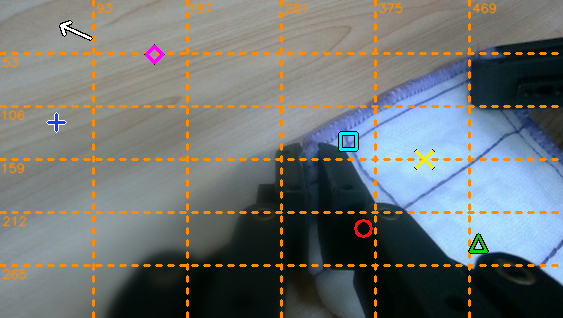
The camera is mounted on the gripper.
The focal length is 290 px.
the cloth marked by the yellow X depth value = 11 centimetres
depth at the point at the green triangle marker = 10 centimetres
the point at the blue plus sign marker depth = 10 centimetres
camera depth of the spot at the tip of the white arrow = 12 centimetres
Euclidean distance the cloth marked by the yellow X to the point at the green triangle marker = 3 centimetres
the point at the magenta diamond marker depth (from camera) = 12 centimetres
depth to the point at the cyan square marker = 11 centimetres
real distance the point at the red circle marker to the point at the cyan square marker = 4 centimetres
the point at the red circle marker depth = 7 centimetres
